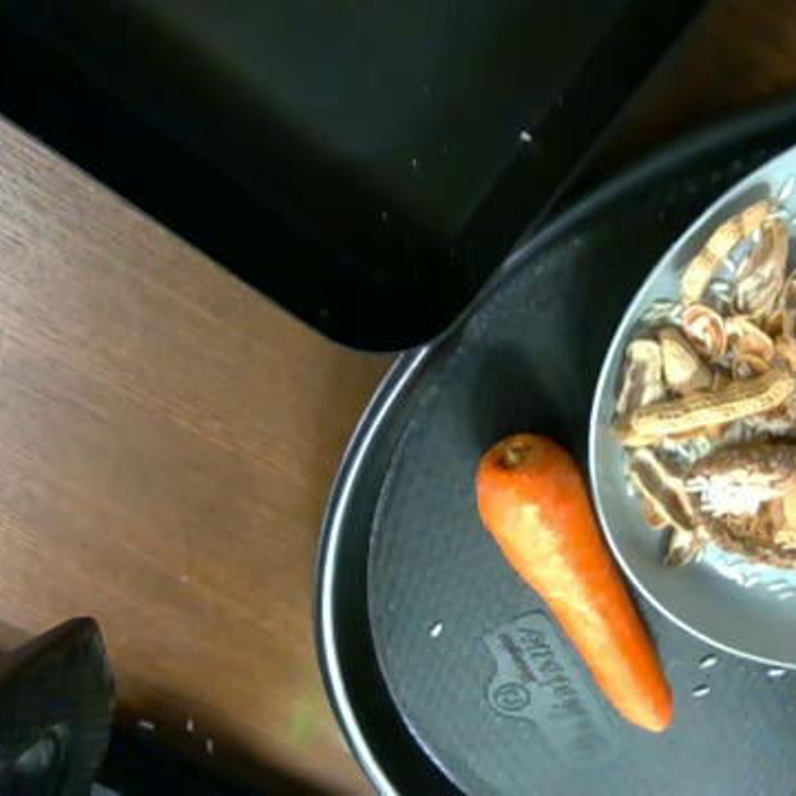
Query: Is the orange carrot @ (533, 498) on the left or right of the gripper as seen in the photo?
Result: right
Query: How far is the shallow black tray @ (434, 626) from the end of the gripper fingers? Report lengths in centimeters.
Result: 18.0
Query: In the approach direction, what's the distance between the fingertips and the orange carrot @ (533, 498)? Report lengths in centimeters.
Result: 10.4
